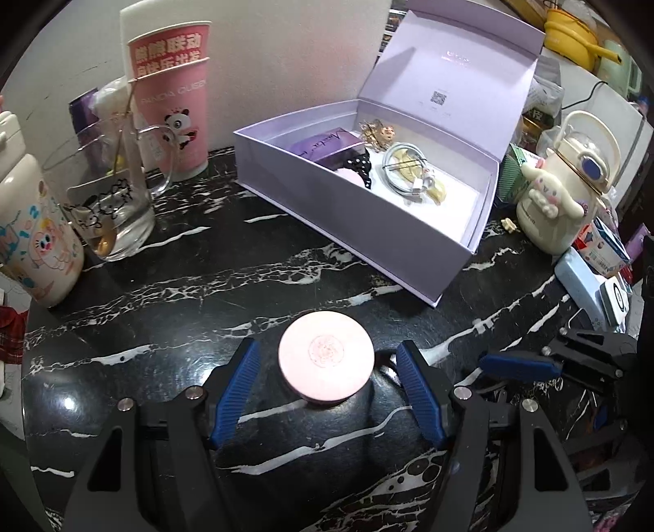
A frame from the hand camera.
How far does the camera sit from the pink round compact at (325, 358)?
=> Somewhere near 4.8 inches.
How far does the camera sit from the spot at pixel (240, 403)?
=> Somewhere near 3.4 inches.
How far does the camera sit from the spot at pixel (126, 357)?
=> Somewhere near 4.8 inches.
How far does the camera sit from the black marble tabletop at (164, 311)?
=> Somewhere near 5.8 inches.
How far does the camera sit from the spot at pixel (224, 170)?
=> Somewhere near 9.9 inches.
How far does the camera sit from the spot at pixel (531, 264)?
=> Somewhere near 8.7 inches.
